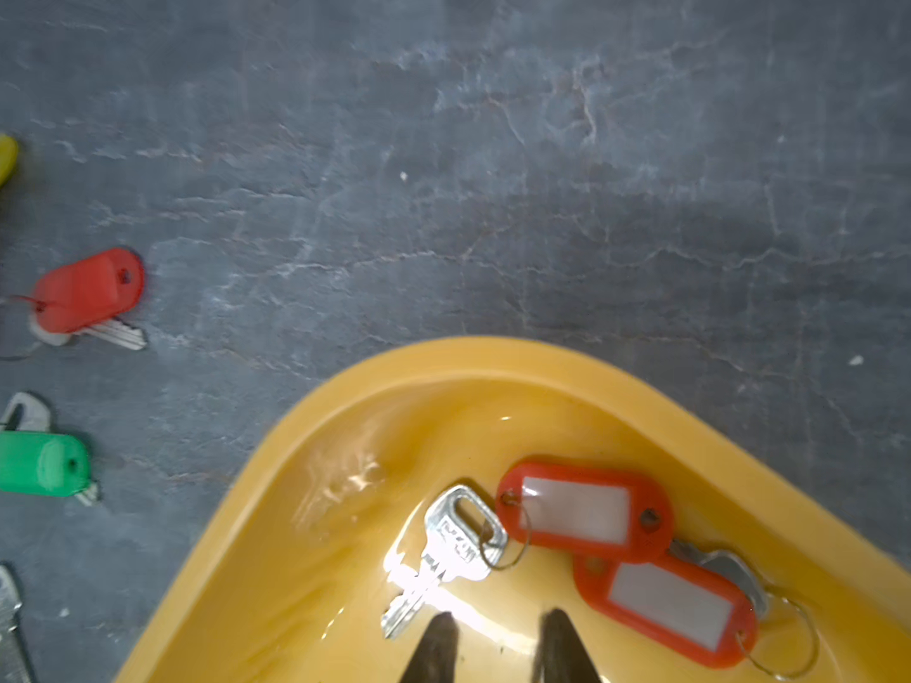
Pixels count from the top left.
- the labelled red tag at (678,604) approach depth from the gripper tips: 14 mm
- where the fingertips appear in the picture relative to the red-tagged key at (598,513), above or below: below
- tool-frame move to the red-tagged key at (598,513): right 26 mm, up 6 mm and forward 25 mm
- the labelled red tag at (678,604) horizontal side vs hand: right
